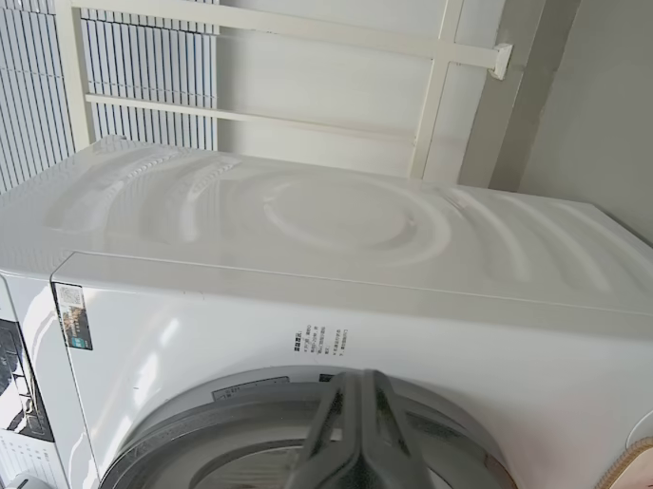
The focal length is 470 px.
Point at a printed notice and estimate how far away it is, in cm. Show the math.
Location: (322, 339)
Endpoints: (294, 337), (348, 342)
Size in the image = sqrt((348 - 294)^2 + (342 - 337)^2) = 54 px
Actual size: about 4.9 cm
Distance from the camera = focal length * actual size / size in the image = 470 * 4.9 / 54 = 42.6 cm
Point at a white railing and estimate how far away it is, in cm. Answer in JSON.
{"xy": [441, 49], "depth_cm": 104.2}
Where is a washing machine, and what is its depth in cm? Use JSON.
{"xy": [166, 287], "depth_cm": 40.5}
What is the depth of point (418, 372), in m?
0.441
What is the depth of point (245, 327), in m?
0.416
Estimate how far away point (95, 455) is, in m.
0.509
